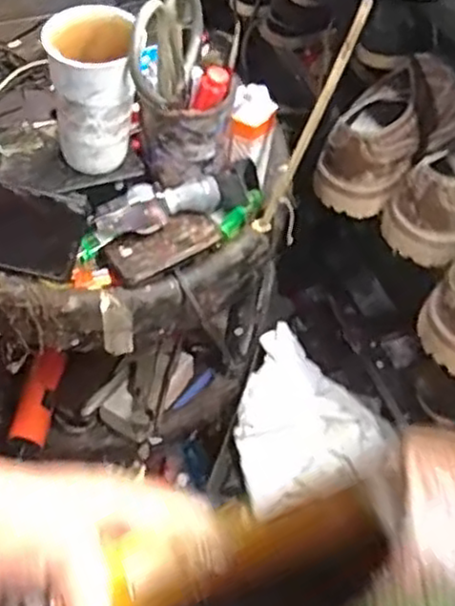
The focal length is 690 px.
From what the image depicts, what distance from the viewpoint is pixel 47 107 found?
735 mm

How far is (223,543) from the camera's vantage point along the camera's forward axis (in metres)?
0.282

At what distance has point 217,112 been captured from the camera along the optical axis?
1.928 feet

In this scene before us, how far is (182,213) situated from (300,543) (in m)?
0.390

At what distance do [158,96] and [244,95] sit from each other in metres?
0.096

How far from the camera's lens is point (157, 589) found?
280mm

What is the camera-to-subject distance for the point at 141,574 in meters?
0.277

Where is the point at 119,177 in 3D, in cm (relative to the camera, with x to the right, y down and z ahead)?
(-10.0, -11.8, 63.2)

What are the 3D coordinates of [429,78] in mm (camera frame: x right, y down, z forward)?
(204, -229, 706)

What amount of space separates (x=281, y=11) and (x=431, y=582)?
0.799m

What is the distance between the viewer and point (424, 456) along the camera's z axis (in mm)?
233

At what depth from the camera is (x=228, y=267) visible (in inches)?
24.88

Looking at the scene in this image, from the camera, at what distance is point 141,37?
0.507 meters

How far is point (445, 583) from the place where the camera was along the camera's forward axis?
0.222m

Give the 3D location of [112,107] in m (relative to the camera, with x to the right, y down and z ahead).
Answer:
(-0.096, -0.163, 0.555)

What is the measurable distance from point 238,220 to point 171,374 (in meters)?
0.246
